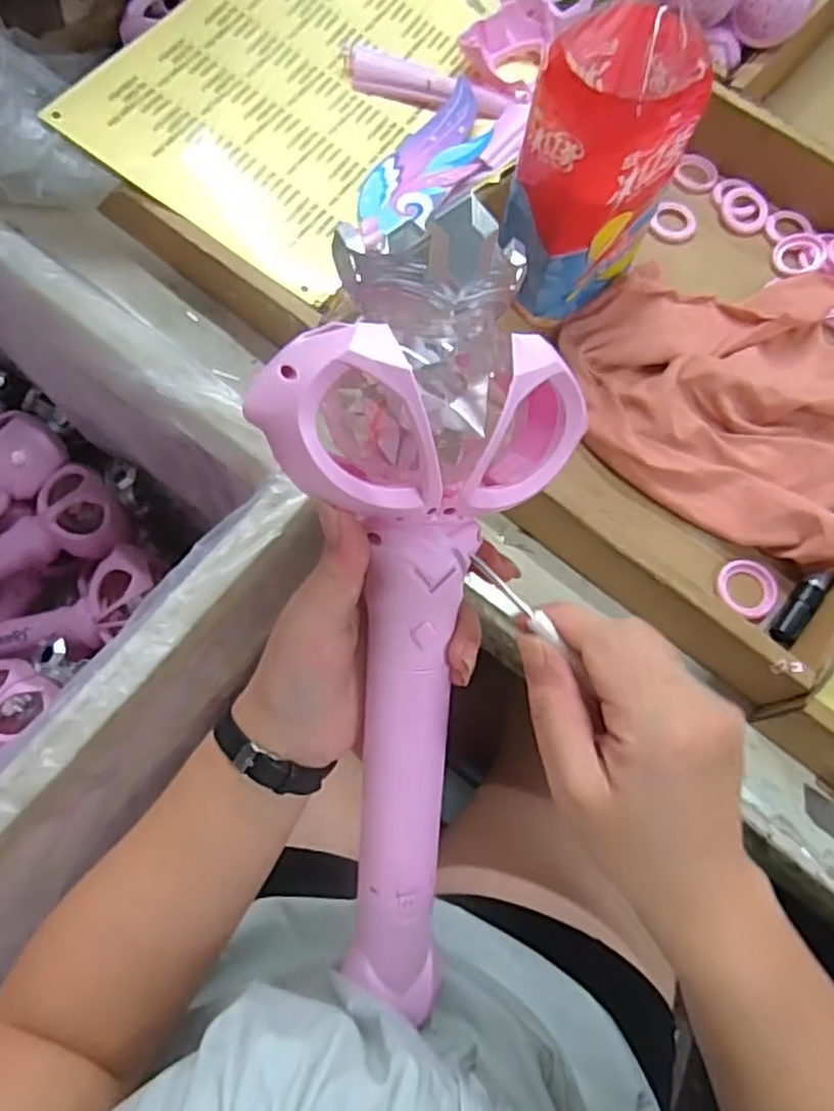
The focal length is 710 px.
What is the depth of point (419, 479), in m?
0.270
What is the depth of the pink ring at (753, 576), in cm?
43.9
